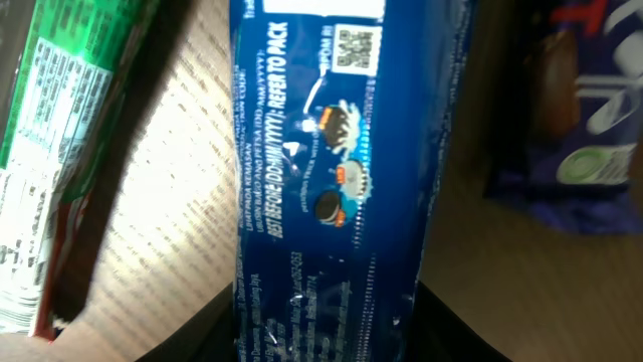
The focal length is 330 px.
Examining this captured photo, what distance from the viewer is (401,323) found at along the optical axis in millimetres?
66

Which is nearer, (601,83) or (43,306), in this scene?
(601,83)

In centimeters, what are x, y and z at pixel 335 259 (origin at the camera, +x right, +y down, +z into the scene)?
(0.2, 1.4, 6.0)

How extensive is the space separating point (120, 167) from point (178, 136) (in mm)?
21

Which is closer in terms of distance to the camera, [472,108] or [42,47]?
[42,47]

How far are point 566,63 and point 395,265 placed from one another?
0.059 m

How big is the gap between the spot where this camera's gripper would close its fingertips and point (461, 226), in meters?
0.049

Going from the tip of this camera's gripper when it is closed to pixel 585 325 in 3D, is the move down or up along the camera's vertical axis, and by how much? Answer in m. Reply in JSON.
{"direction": "down", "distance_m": 0.018}

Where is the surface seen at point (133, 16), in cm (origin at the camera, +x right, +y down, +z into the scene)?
(-4.1, -3.5, 6.9)

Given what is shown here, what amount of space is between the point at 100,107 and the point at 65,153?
0.044 ft

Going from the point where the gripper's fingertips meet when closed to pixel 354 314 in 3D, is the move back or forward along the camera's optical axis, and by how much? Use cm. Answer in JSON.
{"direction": "back", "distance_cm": 3.2}

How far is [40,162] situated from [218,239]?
4.9 centimetres

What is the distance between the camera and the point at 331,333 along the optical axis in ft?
0.214

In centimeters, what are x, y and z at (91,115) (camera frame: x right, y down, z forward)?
(-5.2, -1.5, 7.3)

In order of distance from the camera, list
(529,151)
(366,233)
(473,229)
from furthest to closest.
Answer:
(473,229) → (529,151) → (366,233)

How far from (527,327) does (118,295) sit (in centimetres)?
14.7

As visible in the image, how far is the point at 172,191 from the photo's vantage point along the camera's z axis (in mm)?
98

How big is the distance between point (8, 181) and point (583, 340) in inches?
7.28

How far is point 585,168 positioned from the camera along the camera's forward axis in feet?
0.262

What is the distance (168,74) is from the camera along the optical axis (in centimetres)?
8.6

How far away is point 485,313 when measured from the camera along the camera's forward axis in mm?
115

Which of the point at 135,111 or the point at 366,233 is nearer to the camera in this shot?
the point at 366,233

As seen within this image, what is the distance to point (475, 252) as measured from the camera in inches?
4.15

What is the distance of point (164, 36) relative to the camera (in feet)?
0.271

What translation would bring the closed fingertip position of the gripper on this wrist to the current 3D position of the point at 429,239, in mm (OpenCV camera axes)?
(35, -15, 8)

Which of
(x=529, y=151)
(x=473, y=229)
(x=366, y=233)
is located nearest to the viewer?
(x=366, y=233)

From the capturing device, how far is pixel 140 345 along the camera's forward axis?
0.399ft
